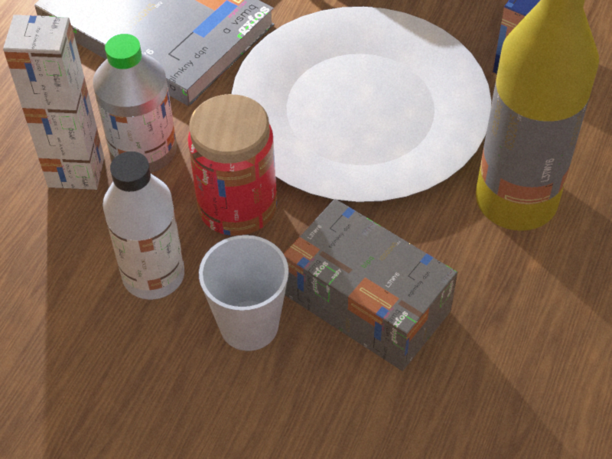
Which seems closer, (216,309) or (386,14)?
(216,309)

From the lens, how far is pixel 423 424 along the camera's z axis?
91.0 cm

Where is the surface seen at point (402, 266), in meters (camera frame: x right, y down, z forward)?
(0.078, 0.030, 0.924)

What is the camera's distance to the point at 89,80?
1132 millimetres

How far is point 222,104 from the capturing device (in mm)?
954

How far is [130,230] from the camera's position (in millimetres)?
898

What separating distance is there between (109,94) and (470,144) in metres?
0.34

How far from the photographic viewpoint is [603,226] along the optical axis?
1021 millimetres

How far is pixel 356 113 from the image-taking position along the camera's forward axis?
1.10 meters

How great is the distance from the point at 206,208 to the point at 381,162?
0.18 metres

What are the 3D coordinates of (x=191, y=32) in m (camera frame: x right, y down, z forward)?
(-0.115, -0.198, 1.137)

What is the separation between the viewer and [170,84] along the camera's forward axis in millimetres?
1102

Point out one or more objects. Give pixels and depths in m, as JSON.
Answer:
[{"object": "book", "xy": [170, 34], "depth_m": 1.136}, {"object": "bottle", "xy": [135, 102], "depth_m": 0.985}]

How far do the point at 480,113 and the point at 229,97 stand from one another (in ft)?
0.85

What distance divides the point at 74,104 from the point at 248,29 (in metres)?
0.25

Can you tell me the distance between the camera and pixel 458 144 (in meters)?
1.06

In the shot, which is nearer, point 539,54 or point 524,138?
point 539,54

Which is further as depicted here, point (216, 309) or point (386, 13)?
point (386, 13)
